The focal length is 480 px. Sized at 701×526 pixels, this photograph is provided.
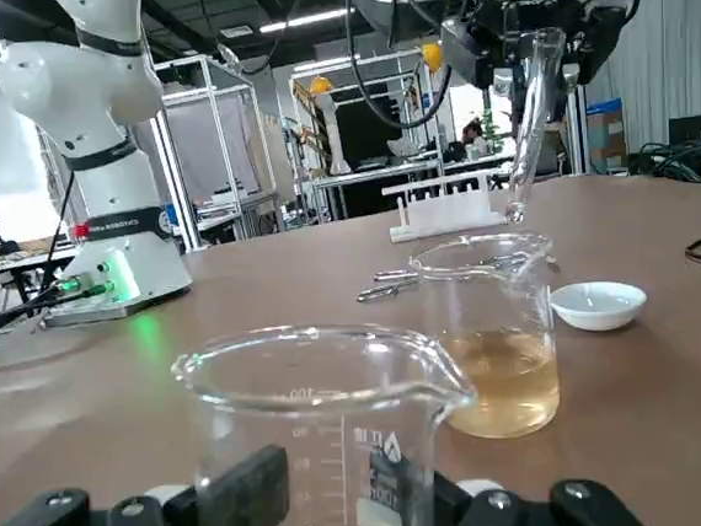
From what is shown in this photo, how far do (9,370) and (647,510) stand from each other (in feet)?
2.089

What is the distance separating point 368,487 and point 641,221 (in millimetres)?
695

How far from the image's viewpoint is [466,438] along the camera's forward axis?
258 mm

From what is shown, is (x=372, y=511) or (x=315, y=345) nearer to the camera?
(x=372, y=511)

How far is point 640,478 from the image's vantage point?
20.4cm

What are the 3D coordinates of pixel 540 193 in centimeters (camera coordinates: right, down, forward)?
(44.9, -16.4, 111.5)

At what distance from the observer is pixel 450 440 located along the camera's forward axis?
0.848ft

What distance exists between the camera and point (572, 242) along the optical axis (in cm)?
62.3

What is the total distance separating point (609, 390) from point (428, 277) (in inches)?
5.35

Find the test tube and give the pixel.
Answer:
(528, 116)

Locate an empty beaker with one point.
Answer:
(324, 434)

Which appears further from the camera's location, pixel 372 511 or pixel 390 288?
pixel 390 288

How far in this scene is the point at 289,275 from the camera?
2.543ft

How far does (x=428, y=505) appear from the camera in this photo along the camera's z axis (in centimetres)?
10.4

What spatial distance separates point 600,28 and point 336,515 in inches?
14.65

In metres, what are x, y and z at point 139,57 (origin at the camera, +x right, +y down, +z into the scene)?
(-0.323, -0.316, 0.742)

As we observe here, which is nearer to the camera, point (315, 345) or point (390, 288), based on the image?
point (315, 345)

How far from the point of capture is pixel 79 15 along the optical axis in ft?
2.255

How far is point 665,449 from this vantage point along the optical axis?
0.716 ft
